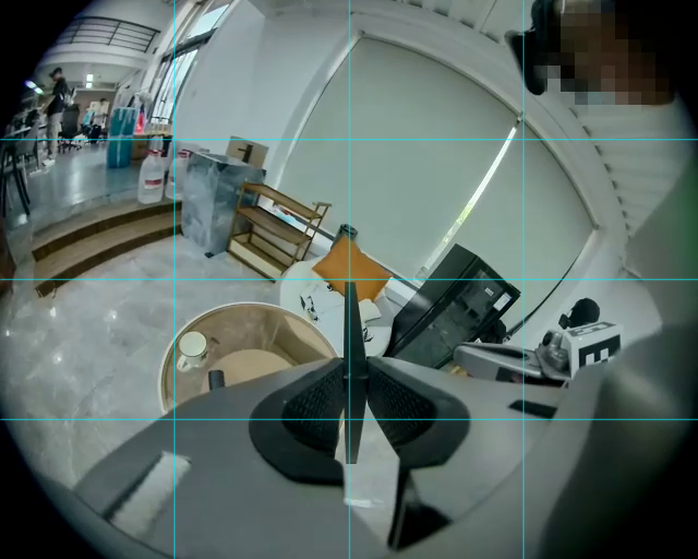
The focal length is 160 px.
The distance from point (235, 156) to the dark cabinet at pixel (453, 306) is 81.3 inches.
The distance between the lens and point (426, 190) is 48.9 inches.
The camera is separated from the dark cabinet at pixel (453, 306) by 31.7 inches.
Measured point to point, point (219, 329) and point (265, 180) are 53.3 inches apart.
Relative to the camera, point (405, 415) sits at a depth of 2.6 inches.
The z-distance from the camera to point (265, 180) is 50.1 inches.
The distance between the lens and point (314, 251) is 57.5 inches.
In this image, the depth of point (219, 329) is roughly 19.8 inches.
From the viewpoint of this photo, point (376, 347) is 40.2 inches away.
